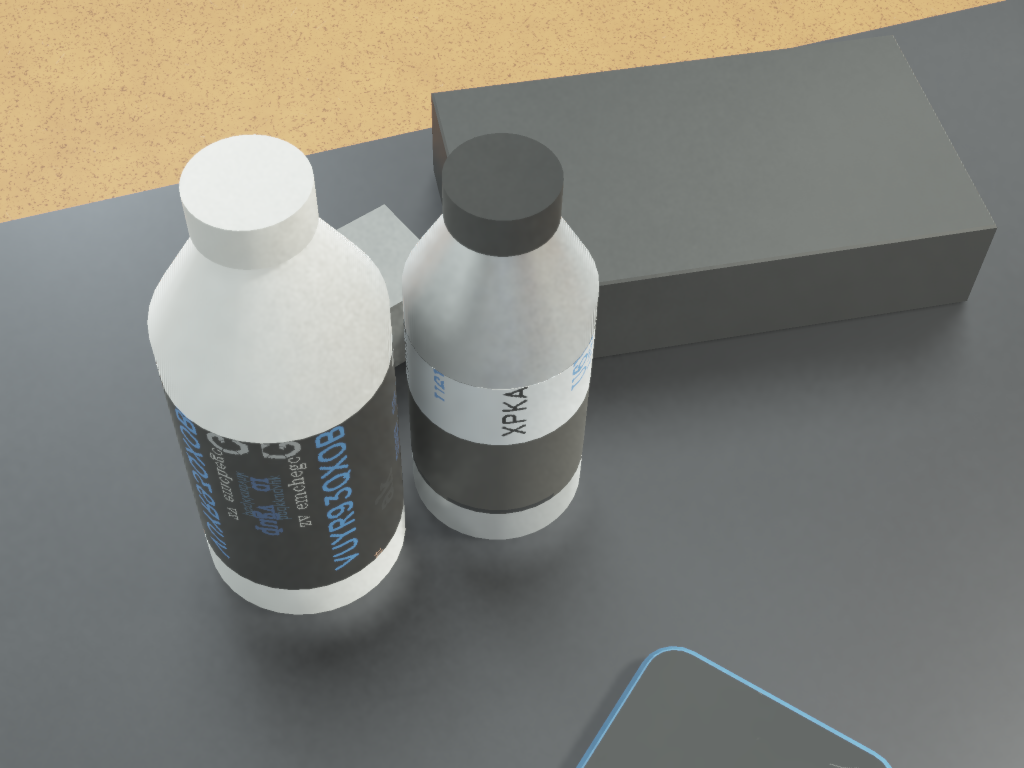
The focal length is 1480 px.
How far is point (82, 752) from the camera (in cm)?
40.7
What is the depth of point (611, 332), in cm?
48.3
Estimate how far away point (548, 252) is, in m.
0.37
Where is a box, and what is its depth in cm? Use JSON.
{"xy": [746, 188], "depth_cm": 48.8}
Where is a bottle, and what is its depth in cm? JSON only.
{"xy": [280, 382], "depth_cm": 34.9}
